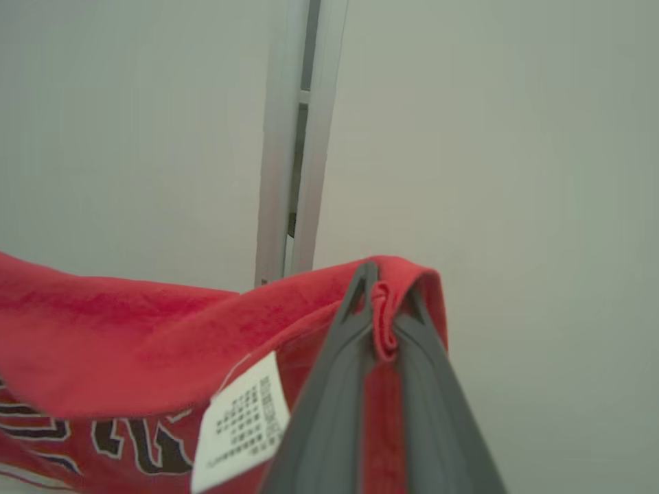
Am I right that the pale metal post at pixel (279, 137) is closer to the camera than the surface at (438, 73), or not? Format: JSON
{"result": false}
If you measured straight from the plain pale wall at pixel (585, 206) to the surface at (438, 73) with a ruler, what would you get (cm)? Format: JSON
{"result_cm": 24.0}
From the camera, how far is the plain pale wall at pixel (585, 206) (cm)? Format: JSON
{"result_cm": 37.5}
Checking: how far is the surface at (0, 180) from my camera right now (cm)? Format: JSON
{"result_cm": 60.1}
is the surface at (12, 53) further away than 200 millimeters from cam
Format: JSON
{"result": true}
